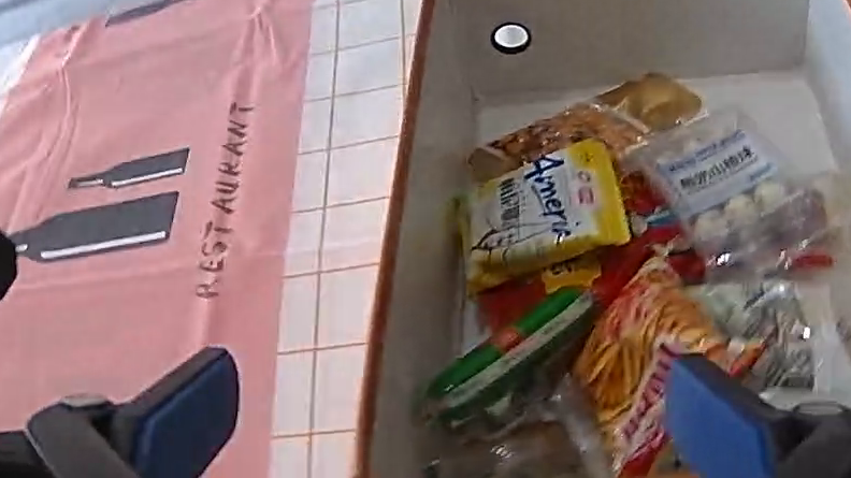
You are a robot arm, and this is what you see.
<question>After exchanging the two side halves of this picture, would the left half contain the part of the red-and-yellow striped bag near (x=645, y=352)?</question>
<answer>Yes</answer>
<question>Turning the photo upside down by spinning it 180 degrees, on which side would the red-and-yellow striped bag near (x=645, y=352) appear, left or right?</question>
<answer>Left</answer>
